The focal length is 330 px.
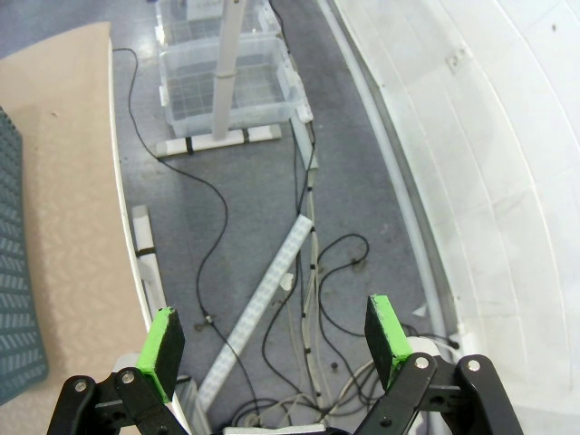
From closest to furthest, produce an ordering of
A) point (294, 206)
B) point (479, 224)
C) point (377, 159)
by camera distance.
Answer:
1. point (479, 224)
2. point (294, 206)
3. point (377, 159)

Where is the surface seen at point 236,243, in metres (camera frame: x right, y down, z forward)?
(-0.197, 0.061, 1.195)

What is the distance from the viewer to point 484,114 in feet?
2.990

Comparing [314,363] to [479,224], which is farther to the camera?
[314,363]

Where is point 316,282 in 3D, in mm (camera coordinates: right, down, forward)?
(100, 209, 1225)

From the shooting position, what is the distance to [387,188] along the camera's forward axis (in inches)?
54.37

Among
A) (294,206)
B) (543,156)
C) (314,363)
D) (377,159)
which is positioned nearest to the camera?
(543,156)

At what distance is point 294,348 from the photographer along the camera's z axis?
1150 mm

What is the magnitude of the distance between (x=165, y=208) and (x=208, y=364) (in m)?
0.588

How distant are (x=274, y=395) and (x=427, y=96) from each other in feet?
4.162

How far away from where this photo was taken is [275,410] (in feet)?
3.537

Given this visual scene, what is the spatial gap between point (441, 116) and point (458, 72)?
18.8 centimetres

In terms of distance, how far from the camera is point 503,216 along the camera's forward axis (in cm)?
93.3

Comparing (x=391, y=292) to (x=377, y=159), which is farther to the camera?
(x=377, y=159)

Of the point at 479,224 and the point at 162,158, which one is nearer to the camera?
the point at 479,224

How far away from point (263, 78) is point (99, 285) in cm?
132.2

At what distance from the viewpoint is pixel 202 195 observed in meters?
1.207

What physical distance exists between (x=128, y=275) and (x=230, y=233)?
0.924 meters

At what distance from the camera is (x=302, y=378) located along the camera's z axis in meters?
1.128

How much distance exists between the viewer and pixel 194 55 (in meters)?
1.238

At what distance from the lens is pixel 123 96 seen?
1225 millimetres

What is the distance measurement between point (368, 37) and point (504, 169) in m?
0.923

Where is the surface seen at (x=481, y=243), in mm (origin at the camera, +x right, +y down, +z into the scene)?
(689, 60, 1049)
